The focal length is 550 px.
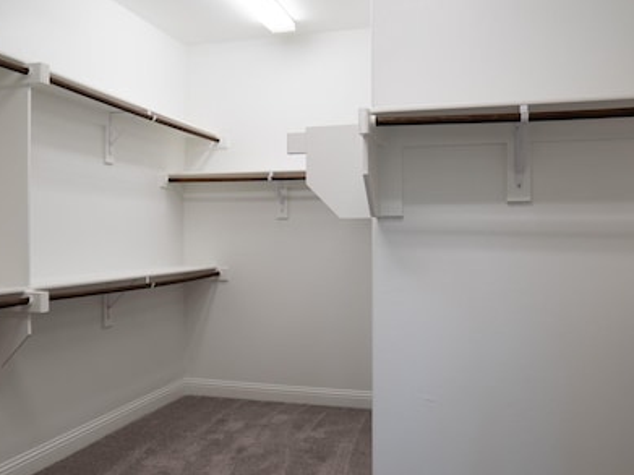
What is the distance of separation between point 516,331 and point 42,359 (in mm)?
2223

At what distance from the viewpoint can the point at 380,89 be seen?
6.94 feet

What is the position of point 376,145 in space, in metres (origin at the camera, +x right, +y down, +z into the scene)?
(0.23, -0.36, 2.11)

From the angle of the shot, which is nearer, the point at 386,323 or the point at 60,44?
the point at 386,323

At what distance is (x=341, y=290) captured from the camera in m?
3.71

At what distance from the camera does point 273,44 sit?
3.85 metres

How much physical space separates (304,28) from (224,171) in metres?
1.12

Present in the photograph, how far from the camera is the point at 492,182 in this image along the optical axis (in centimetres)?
205

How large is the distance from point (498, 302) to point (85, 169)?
2243 mm

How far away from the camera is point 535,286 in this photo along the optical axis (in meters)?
2.00

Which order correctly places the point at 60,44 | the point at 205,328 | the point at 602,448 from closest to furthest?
the point at 602,448, the point at 60,44, the point at 205,328

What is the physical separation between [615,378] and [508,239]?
606 millimetres

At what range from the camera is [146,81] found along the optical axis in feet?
11.7

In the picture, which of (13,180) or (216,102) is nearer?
(13,180)

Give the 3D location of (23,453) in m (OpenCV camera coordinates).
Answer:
(-1.39, 1.02, 2.58)

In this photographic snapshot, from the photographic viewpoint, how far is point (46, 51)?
2721mm

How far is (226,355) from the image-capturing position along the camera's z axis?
154 inches

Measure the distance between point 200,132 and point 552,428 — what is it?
2.68 meters

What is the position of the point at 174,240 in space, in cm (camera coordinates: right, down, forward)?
(-101, 2, 387)

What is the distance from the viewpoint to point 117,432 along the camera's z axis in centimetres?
320

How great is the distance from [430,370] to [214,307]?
2175 millimetres

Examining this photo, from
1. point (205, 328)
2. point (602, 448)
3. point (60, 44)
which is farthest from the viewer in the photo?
point (205, 328)

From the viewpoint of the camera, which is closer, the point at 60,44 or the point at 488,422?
the point at 488,422
